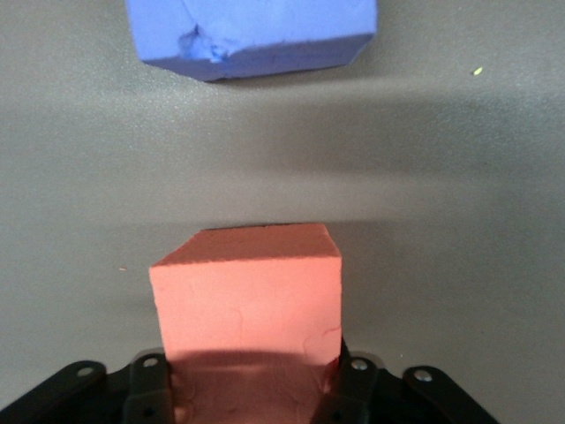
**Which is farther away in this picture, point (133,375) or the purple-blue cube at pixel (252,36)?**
point (133,375)

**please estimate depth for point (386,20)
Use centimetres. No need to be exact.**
13 cm

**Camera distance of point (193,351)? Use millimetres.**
113 mm

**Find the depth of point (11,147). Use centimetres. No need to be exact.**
16 cm

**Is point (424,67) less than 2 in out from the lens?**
nope

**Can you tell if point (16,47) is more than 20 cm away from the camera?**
nope

